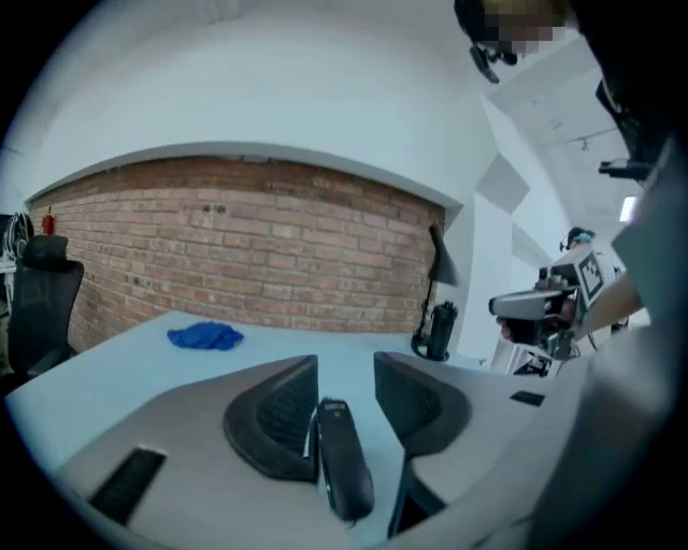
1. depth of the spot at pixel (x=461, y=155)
62.3cm
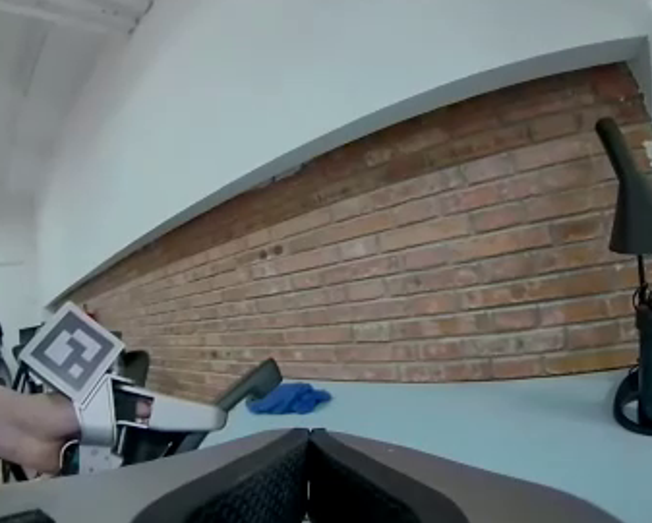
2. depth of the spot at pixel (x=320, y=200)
86.3cm
